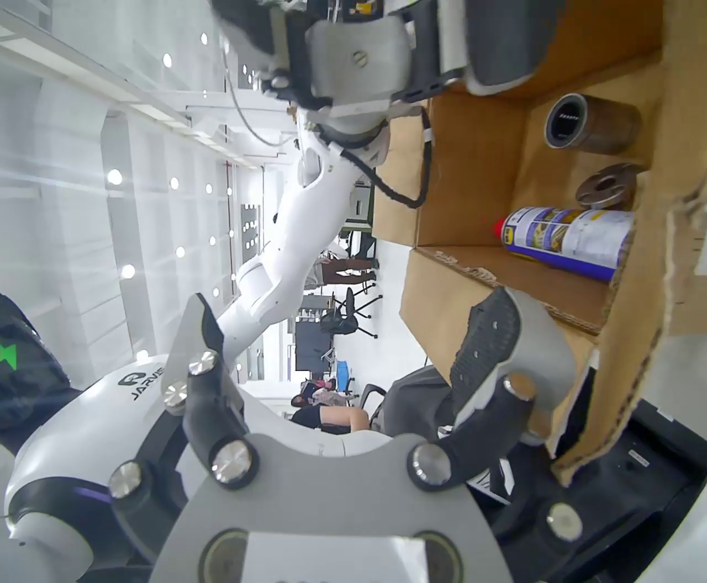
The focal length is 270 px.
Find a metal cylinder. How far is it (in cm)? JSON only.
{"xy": [593, 128], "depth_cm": 21.7}
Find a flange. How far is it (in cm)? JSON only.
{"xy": [608, 184], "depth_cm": 23.9}
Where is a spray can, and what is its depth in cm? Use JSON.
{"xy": [569, 237], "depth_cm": 24.6}
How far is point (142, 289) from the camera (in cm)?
438.5
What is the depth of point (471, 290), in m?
0.259
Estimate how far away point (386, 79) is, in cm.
14.4
